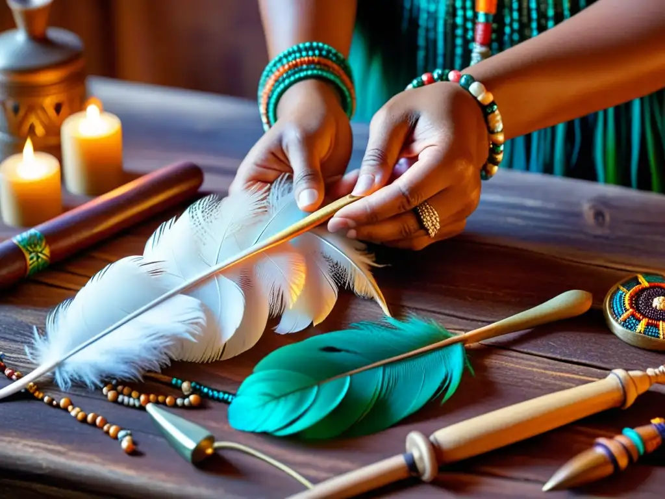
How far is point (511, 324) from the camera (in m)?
0.810
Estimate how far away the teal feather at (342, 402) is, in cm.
71.1
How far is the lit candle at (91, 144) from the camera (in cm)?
106.4
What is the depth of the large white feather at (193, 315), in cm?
81.6
